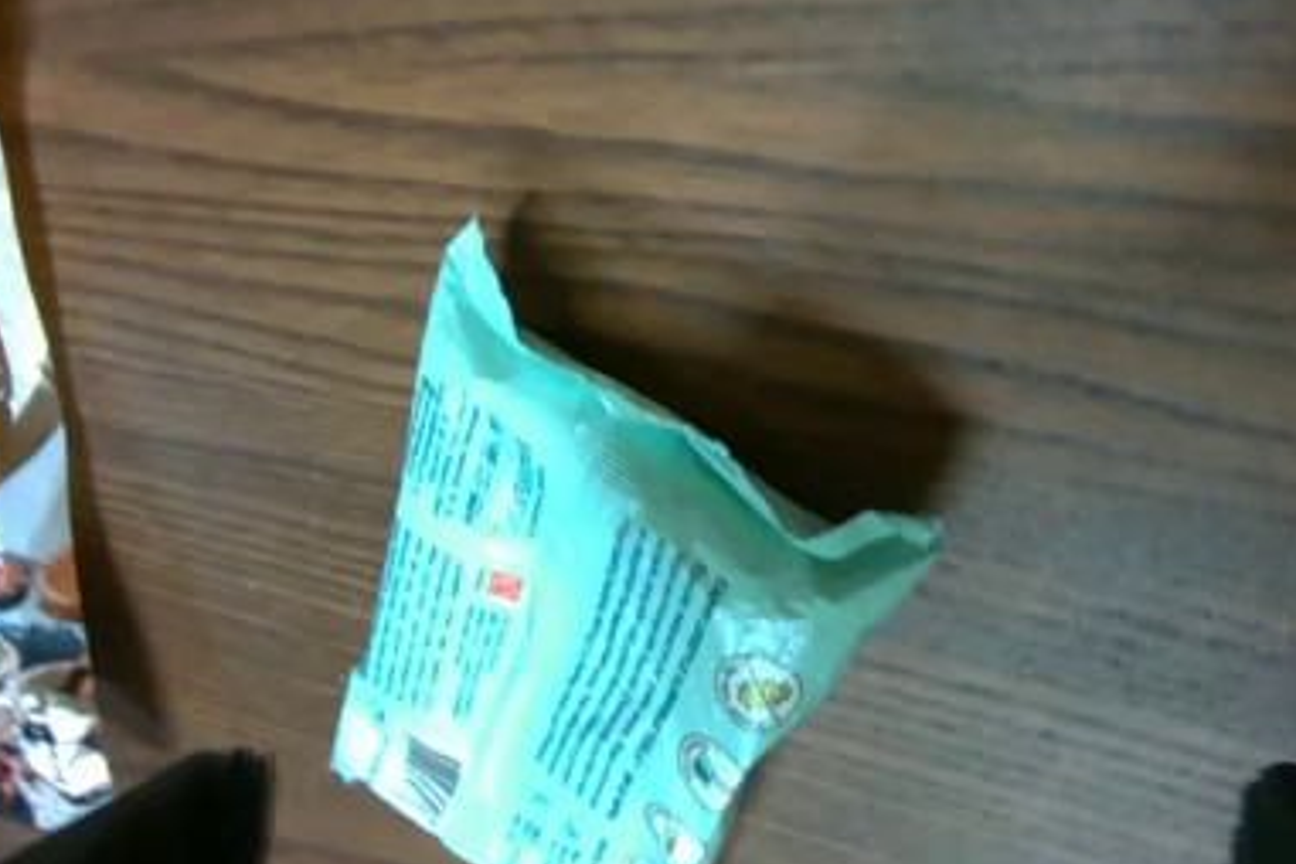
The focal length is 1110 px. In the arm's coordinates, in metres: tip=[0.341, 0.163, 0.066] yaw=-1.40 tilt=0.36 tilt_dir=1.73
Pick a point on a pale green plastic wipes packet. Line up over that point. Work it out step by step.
Pale green plastic wipes packet: pixel (624, 620)
Where the gripper would land: (914, 505)
Error right in the image ~ -0.038 m
Error up in the image ~ -0.022 m
Image right, in the arm's axes = (cos(yaw), sin(yaw)) = (cos(-1.40), sin(-1.40)) = (0.170, -0.985)
Image up, in the arm's axes = (-sin(yaw), cos(yaw)) = (0.985, 0.170)
Move = error right * image right + error up * image up = -0.038 * (0.170, -0.985) + (-0.022) * (0.985, 0.170) = (-0.028, 0.034) m
Target = tip + move = (0.341, 0.163) + (-0.028, 0.034) = (0.313, 0.197) m
Length of the move = sqrt((-0.028)**2 + 0.034**2) = 0.044 m
Already lined up (within 0.02 m)? 0.044 >= 0.02, so no
